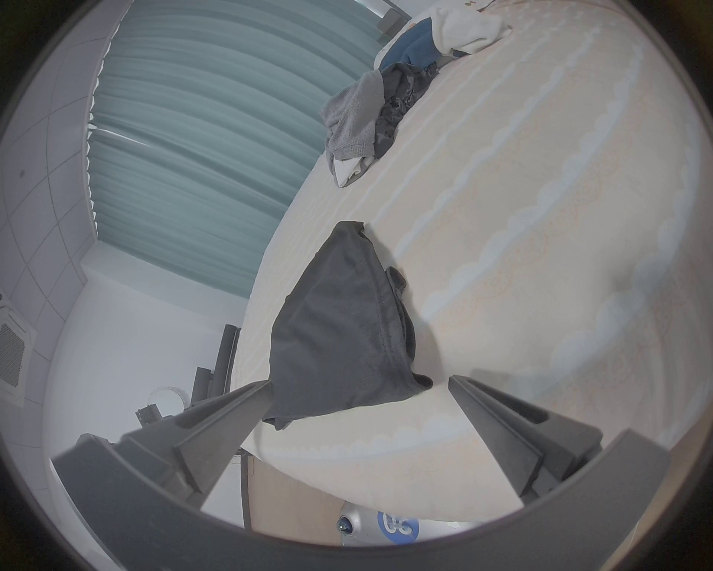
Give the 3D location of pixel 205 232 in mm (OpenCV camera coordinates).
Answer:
(-1615, -564, 1692)

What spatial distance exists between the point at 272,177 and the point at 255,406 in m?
1.792

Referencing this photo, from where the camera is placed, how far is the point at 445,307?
0.413ft

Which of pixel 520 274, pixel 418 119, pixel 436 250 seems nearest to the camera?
pixel 520 274

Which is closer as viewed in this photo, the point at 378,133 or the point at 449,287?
the point at 449,287

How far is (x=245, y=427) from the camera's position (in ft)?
0.207

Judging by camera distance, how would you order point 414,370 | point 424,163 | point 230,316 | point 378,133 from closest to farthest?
point 414,370
point 424,163
point 378,133
point 230,316

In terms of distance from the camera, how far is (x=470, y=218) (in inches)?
5.12

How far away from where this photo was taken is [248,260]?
81.51 inches

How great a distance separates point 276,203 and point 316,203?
1.301 meters

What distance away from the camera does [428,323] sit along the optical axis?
0.133 metres

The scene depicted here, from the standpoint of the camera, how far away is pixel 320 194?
1.885 ft

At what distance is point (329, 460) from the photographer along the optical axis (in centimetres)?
15.5

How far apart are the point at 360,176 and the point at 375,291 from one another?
0.952 ft

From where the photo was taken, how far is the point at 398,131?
0.286 metres

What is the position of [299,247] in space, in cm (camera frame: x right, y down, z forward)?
(-15.9, -10.7, 52.7)

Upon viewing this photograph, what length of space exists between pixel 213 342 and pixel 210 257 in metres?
1.185

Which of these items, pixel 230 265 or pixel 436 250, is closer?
pixel 436 250

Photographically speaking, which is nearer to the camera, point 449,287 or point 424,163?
point 449,287

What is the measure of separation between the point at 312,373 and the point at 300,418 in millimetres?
76

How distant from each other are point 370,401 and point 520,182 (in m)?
0.195

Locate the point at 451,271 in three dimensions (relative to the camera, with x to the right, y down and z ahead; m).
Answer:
(0.069, -0.010, 0.131)

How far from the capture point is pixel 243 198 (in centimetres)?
151.4
